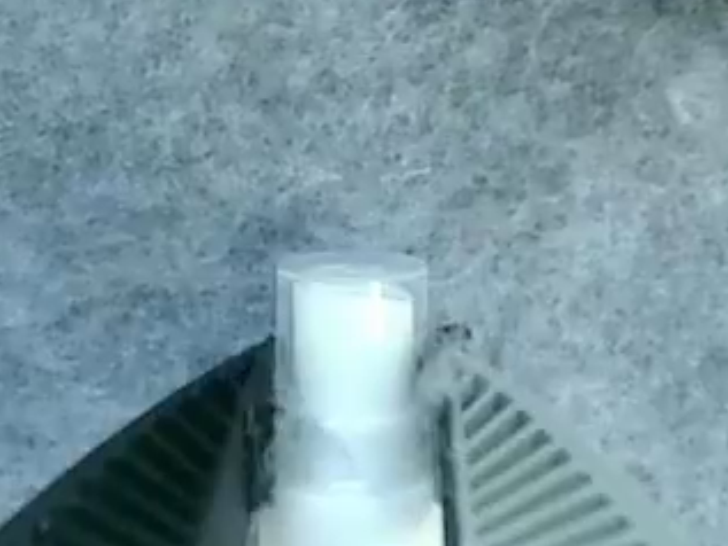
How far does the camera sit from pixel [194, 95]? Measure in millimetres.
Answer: approx. 125 millimetres
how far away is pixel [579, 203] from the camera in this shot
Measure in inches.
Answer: approx. 5.0 inches
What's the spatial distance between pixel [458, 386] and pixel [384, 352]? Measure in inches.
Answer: approx. 0.4 inches
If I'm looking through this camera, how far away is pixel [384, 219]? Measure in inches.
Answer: approx. 5.0 inches
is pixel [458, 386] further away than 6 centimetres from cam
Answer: yes
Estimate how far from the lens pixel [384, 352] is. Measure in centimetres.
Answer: approx. 11.4 centimetres
